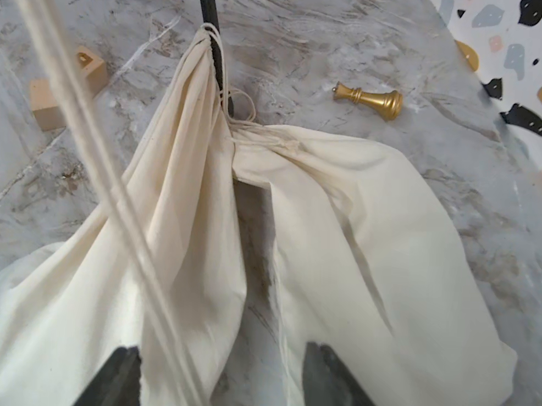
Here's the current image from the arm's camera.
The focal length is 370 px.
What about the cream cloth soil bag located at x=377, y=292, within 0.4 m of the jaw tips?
Yep.
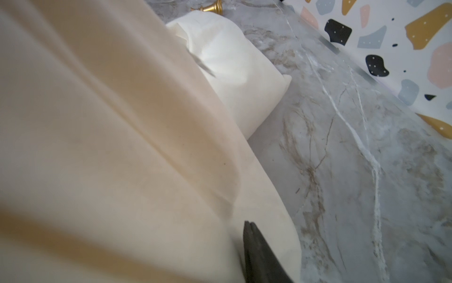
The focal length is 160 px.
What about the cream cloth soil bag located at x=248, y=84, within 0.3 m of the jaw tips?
Yep.
